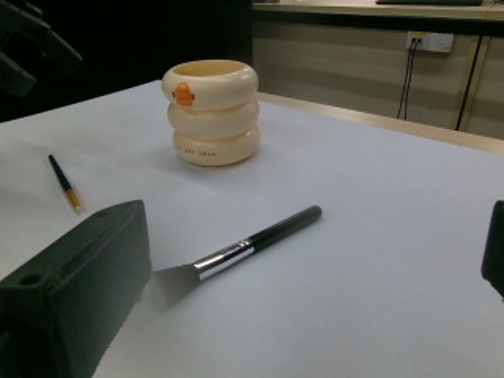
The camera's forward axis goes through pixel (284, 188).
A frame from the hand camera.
Prompt: in camera coordinates (x right, y down, z forward), what is the position of the silver ferrule? use inches.
Response: (-1.4, 1.9, 9.9)

Prompt: How many inches is the cup from the camera along each axis? The axes are x right, y down, z forward; give signed x, y, z.
Response: (-2.8, -3.9, 13.1)

